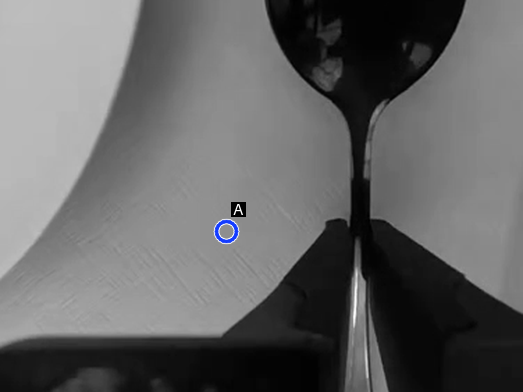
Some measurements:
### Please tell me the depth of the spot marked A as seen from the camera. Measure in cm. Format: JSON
{"result_cm": 11.5}

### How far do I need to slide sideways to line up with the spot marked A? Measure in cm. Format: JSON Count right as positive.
{"right_cm": -3.5}

